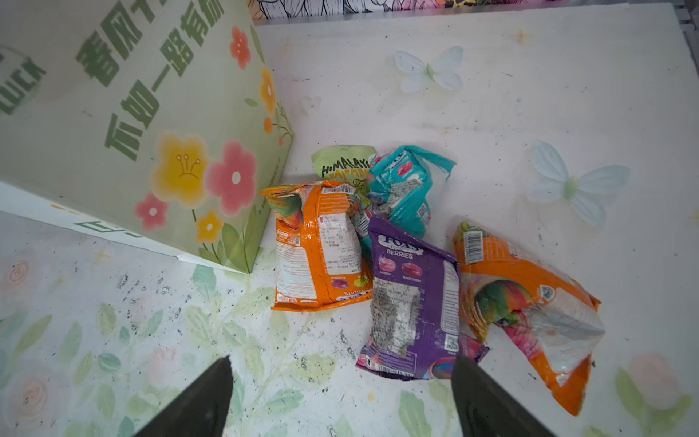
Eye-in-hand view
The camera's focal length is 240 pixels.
The green packet @ (x=340, y=162): lateral and vertical shift needed to align the TCP in cm? No need to be exact. Answer: right: 0, then up: 2
How far should I advance the hand so its fingertips are level with the green packet @ (x=340, y=162) in cm? No need to be exact. Answer: 26
if the hand moves 8cm straight ahead, does it still fall short of the orange-and-white packet @ (x=324, y=272) Answer: yes
how far forward along the tool axis is the purple snack packet @ (x=411, y=348) relative to the finger tips
(Unit: cm) No need to be exact. Answer: 8
